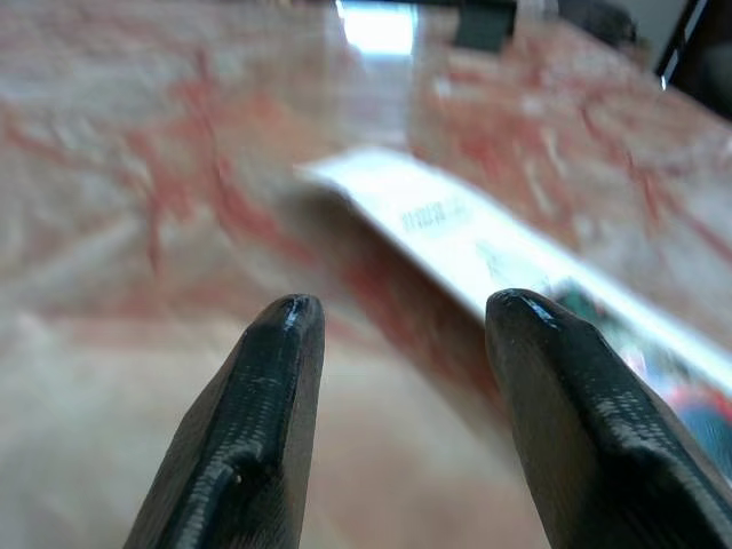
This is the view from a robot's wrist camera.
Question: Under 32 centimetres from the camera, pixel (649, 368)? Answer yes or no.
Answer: Yes.

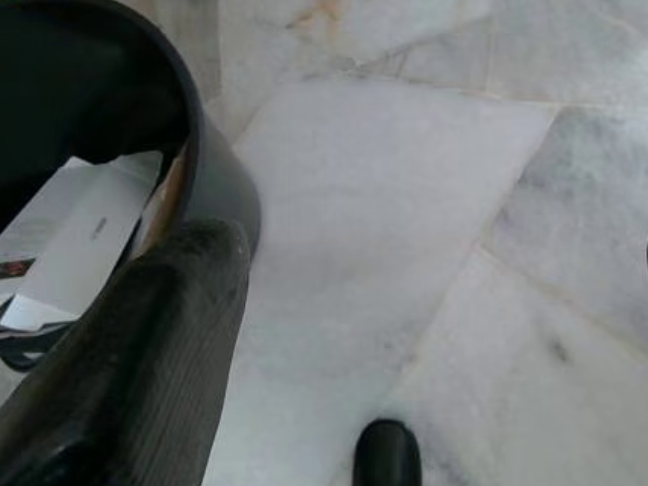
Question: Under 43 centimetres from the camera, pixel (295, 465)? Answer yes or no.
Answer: No.

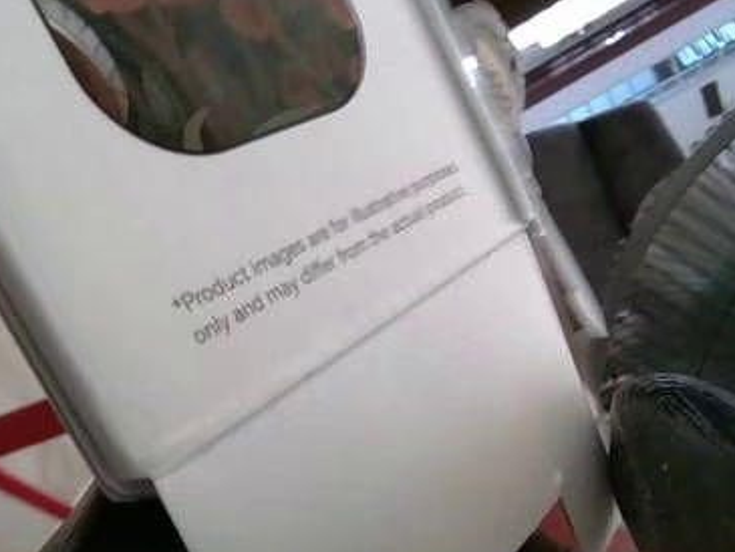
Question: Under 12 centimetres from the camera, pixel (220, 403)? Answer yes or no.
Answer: Yes.

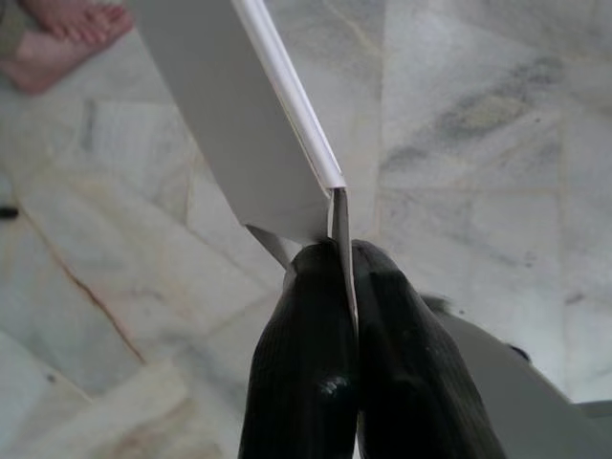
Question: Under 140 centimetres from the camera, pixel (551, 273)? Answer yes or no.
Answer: Yes.

